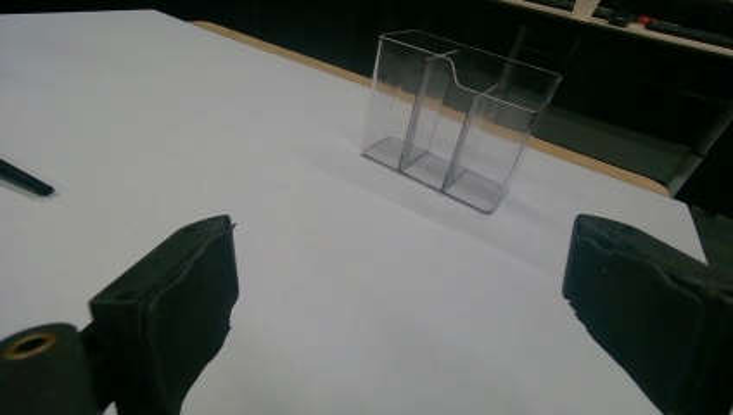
Prompt: Estimate depth: the organizer at x=458, y=121. (in cm)
Response: From the viewpoint of this photo, the organizer at x=458, y=121 is 27.2 cm away.

Prompt: Estimate depth: point x=410, y=156. (in cm)
Response: From the viewpoint of this photo, point x=410, y=156 is 31.3 cm away.

Prompt: Estimate depth: point x=699, y=134. (in cm)
Response: From the viewpoint of this photo, point x=699, y=134 is 141.5 cm away.

